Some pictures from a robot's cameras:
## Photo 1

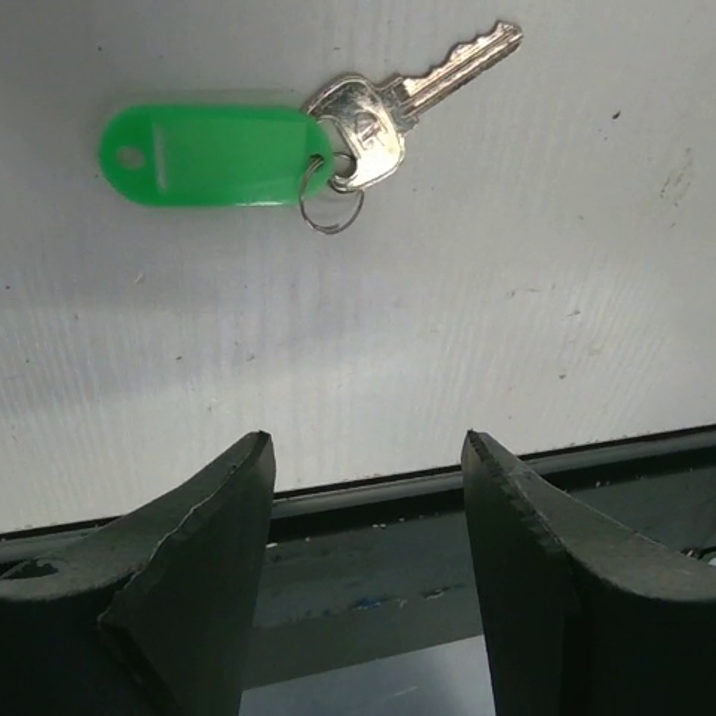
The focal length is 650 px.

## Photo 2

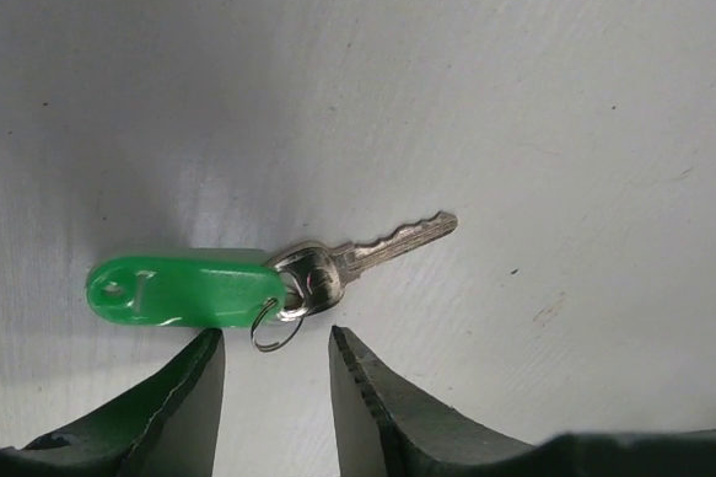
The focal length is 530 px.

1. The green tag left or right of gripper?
Left.
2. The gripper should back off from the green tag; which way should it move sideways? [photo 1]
Right.
